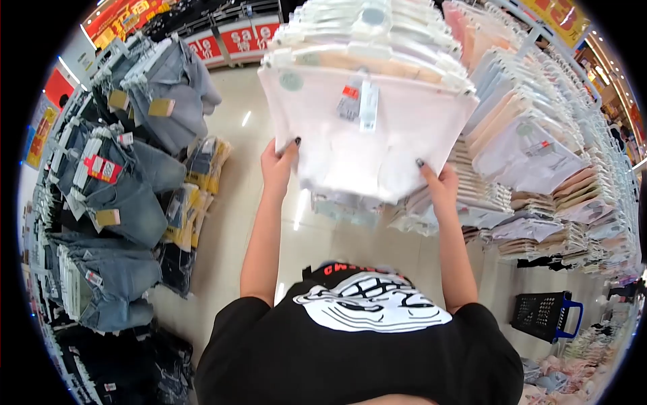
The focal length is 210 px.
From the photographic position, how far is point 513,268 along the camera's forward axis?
4.227ft

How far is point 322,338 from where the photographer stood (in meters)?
0.207

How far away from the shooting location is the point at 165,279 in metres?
1.180

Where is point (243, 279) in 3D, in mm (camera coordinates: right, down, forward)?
(-173, 115, 345)

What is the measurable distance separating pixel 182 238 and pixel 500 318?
2.655m

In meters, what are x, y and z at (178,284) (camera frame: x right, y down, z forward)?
(-1.210, 0.520, 1.185)

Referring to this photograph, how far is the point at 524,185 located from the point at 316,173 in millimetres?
539

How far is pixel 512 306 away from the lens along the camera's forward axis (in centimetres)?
124.7

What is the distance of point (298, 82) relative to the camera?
0.785 feet

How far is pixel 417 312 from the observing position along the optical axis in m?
0.244

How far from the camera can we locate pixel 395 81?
8.26 inches

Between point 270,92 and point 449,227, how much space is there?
36.8cm

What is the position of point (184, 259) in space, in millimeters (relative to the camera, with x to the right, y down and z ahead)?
(-1138, 317, 1230)

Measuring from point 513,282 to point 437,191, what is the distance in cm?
179.6

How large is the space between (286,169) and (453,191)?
29.8 centimetres

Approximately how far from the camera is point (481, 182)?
49.5 cm

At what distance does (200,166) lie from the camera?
128.5 cm
